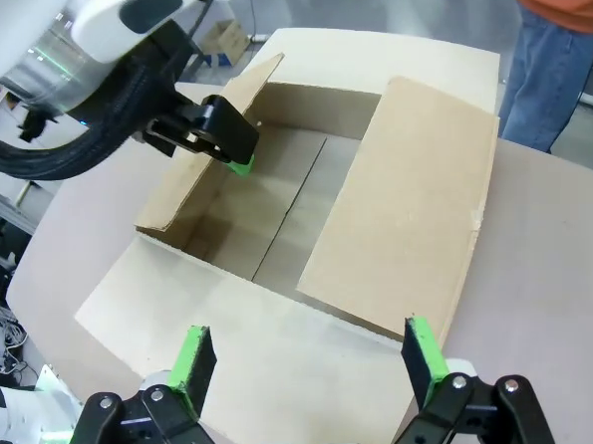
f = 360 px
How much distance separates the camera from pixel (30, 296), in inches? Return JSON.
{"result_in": 22.2}
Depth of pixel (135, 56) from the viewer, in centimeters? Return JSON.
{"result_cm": 17.7}
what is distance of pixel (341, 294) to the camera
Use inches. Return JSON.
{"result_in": 10.6}
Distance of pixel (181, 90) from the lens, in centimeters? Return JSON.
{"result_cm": 67.5}
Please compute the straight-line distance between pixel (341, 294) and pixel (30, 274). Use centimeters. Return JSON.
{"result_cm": 66.0}
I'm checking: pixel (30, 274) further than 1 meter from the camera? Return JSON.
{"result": false}
